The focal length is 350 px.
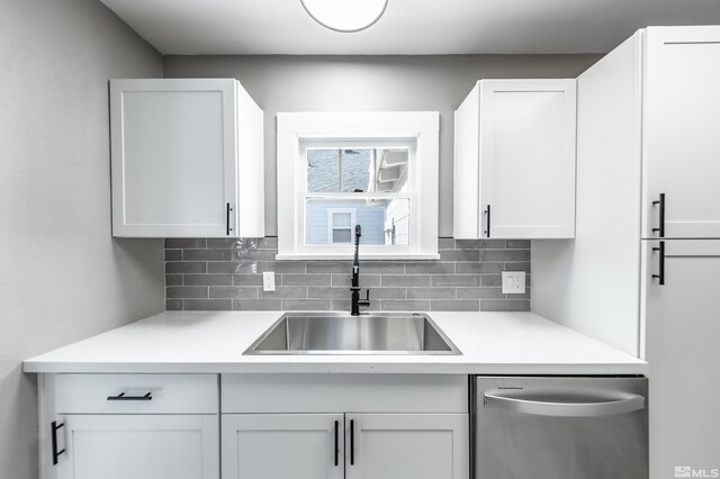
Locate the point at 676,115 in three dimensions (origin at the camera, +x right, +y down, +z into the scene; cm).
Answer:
(111, -44, 122)

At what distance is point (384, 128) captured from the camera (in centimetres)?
199

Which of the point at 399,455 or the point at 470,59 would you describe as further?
the point at 470,59

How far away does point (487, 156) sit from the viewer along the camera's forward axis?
5.34 ft

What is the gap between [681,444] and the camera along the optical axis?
4.09 feet

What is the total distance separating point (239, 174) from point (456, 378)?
127 centimetres

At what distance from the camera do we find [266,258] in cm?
202

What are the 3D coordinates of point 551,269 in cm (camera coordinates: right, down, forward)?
(100, 16, 181)

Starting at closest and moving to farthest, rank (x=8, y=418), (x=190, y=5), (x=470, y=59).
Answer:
(x=8, y=418) → (x=190, y=5) → (x=470, y=59)

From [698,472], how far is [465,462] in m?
0.84

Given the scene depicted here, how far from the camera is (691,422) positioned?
1242 millimetres

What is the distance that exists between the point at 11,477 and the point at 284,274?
1.28 metres

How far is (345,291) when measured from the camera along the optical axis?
2.02 meters

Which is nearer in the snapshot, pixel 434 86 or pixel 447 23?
pixel 447 23

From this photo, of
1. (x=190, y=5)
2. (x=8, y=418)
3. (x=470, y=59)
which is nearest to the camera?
(x=8, y=418)

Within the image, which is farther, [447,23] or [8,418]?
[447,23]

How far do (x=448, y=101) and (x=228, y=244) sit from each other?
4.97 feet

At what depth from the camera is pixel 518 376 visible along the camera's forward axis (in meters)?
1.23

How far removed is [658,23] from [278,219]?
2.23 meters

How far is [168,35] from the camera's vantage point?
181 centimetres

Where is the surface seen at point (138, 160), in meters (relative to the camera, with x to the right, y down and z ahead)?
(-1.04, -0.37, 1.62)

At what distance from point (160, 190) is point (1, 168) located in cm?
54

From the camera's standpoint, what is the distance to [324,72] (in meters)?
2.00
